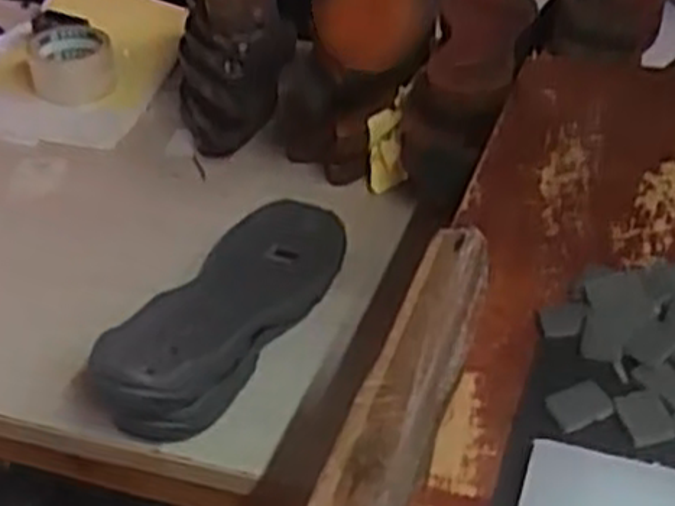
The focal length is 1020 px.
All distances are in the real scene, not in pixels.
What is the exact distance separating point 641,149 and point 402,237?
35.0cm

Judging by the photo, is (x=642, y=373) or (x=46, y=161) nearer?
(x=642, y=373)

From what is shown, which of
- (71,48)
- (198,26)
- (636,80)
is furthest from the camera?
(71,48)

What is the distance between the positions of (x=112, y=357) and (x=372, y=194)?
38.3 cm

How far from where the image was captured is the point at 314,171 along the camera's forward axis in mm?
1061

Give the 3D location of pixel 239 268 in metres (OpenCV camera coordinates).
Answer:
(-0.085, 0.013, 0.891)

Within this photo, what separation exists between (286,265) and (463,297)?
352mm

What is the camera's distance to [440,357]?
1.793 feet

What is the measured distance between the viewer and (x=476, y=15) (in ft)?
3.503

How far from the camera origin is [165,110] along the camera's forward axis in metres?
1.169

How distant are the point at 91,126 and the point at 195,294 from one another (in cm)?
38.9

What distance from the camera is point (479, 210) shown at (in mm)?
679

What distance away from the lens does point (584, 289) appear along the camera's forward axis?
596 millimetres

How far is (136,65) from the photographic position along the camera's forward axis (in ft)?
3.961

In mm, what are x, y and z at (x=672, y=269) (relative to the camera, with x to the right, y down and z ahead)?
(196, 10, 588)

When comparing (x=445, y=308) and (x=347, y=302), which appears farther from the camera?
(x=347, y=302)

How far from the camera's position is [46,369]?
0.830 m

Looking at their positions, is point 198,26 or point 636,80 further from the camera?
point 198,26

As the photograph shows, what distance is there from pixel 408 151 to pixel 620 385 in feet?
1.674

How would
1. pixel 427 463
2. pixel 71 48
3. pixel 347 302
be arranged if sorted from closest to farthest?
pixel 427 463 → pixel 347 302 → pixel 71 48

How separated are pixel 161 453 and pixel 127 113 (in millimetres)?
506

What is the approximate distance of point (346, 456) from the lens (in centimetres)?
49.2

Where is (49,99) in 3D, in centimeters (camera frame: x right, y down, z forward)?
(-33.4, -17.9, 120.4)
